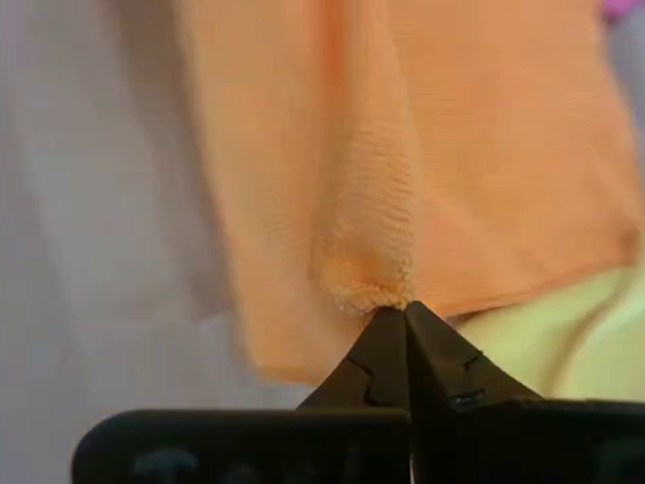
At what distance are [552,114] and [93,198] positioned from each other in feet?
0.79

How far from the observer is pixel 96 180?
179 mm

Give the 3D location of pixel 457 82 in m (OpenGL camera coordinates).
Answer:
(0.072, 0.085, -0.229)

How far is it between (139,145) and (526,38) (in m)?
0.22

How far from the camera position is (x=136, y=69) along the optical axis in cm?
19.3

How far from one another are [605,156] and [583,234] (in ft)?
0.18

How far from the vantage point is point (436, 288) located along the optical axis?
198 mm

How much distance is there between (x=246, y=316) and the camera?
0.590 ft

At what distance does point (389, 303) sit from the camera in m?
0.11

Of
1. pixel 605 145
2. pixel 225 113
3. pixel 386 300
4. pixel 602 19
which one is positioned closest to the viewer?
pixel 386 300

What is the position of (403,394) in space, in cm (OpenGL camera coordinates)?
(1.2, -2.2, -6.2)

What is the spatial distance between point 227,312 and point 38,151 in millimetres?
96

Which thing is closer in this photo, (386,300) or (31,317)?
(386,300)

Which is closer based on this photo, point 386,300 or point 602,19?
point 386,300

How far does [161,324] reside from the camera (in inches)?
6.83

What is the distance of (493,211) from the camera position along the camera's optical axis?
0.720ft

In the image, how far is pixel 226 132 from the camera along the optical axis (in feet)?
0.61
